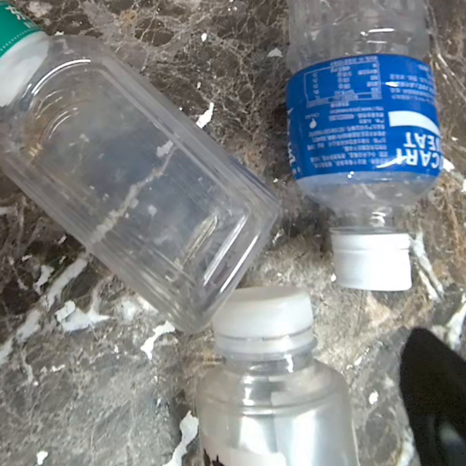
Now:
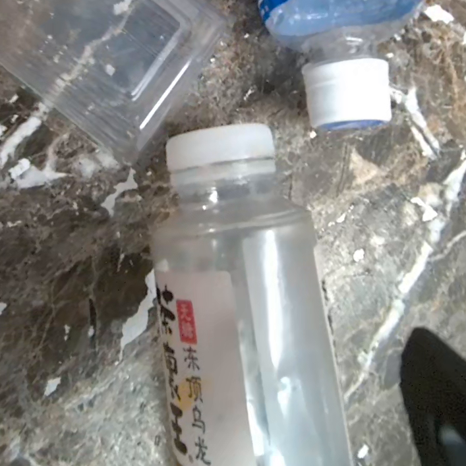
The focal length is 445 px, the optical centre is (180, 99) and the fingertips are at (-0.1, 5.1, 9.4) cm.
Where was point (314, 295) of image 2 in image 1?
out of view
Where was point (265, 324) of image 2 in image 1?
out of view
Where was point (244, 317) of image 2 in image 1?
out of view
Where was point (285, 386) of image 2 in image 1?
out of view
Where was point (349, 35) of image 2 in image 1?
[375, 210]
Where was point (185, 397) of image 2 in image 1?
out of view
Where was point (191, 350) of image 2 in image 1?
out of view
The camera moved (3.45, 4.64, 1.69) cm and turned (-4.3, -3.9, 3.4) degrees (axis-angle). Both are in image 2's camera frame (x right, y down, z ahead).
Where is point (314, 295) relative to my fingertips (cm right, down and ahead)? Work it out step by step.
Same point in image 1: out of view, so can't triangulate
Depth by eye ≈ 14.0 cm
Right of the camera ≈ 4.2 cm
Down from the camera ≈ 5.8 cm
From the fingertips = (right, down, depth) − fingertips = (4.2, 5.8, 14.0) − (-0.1, 5.1, 9.4) = (4.3, 0.7, 4.6) cm
Would closing now pinch that exact spot? no
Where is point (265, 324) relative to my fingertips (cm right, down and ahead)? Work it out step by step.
Same point in image 1: out of view, so can't triangulate
Depth by eye ≈ 13.2 cm
Right of the camera ≈ 2.6 cm
Down from the camera ≈ 6.2 cm
From the fingertips = (right, down, depth) − fingertips = (2.6, 6.2, 13.2) − (-0.1, 5.1, 9.4) = (2.7, 1.1, 3.8) cm
Would closing now pinch that exact spot? no
